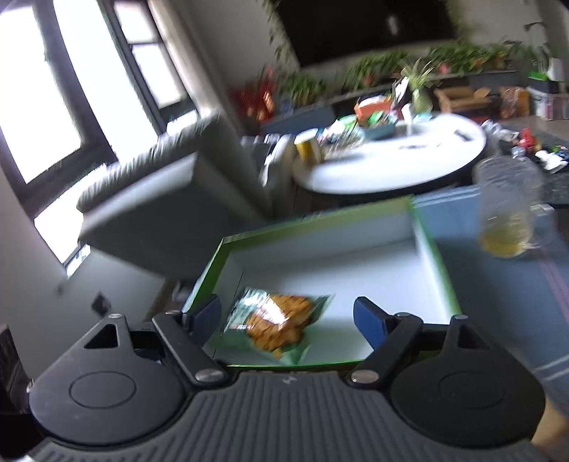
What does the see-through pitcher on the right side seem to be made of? It seems to be made of clear glass or plastic.
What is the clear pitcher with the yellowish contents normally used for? Holding and pouring drinks
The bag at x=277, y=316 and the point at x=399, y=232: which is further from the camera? point at x=399, y=232
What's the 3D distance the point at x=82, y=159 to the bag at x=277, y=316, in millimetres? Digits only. 1360
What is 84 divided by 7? 84 divided by 7 is 12.
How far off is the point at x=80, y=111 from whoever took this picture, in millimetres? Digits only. 972
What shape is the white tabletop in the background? Round or oval
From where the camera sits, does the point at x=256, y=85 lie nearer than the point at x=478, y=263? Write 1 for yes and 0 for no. 0
